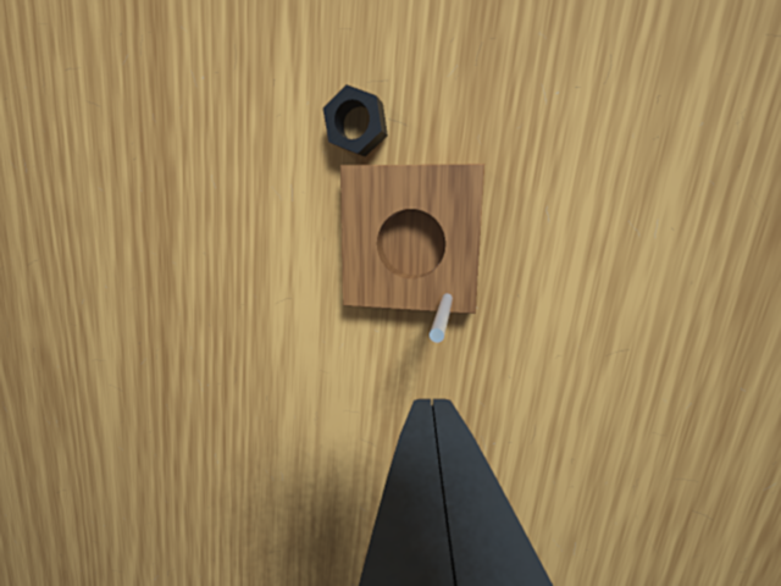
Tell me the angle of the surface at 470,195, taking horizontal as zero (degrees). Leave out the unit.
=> 0
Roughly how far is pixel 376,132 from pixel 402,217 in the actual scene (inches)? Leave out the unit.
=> 2
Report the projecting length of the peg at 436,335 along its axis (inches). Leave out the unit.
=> 3
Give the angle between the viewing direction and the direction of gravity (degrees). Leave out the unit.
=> 17
